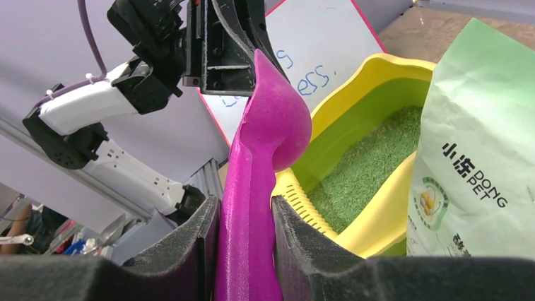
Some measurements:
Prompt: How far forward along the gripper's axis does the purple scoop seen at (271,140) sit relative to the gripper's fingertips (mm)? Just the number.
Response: 29

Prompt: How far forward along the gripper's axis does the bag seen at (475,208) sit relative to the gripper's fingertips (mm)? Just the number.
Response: 37

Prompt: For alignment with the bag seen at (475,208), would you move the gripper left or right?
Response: right

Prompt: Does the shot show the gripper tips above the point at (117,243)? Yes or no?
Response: Yes

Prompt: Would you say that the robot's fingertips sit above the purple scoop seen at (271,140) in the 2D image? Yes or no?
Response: No

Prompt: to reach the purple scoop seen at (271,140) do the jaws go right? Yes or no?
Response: Yes

